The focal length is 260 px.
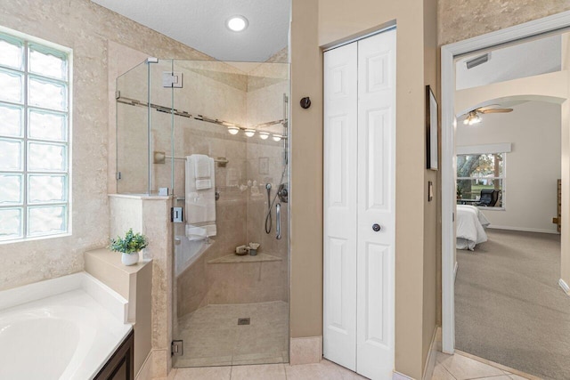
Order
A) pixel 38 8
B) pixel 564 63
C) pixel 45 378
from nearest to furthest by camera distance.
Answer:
pixel 45 378, pixel 38 8, pixel 564 63

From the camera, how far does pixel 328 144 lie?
1.88 m

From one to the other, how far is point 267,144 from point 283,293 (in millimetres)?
1191

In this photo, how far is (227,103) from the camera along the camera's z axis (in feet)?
7.11

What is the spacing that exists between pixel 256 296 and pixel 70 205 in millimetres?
1655

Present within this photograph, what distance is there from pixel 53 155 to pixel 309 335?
2391 millimetres

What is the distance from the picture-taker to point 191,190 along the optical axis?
2.04m

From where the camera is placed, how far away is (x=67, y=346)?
154 centimetres

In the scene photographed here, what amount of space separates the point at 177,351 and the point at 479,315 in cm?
277

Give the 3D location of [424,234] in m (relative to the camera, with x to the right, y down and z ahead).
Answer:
(0.83, 0.27, 1.54)

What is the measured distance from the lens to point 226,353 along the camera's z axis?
1.93m

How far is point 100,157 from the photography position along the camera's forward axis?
2.19m

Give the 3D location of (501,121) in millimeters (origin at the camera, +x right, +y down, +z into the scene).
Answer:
(5784, -1829, 6871)

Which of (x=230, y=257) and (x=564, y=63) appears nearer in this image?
(x=230, y=257)

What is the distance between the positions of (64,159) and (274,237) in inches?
70.6

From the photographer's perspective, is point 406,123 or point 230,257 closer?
point 406,123

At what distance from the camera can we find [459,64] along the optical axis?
12.3 ft

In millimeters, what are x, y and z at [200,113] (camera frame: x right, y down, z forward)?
(-688, -626, 2105)

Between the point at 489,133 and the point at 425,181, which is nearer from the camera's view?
the point at 425,181

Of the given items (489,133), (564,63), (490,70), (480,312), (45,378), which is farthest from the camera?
(489,133)

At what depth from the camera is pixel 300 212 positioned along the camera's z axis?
1.88 m

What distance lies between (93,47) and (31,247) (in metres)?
1.64

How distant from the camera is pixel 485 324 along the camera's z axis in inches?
93.4
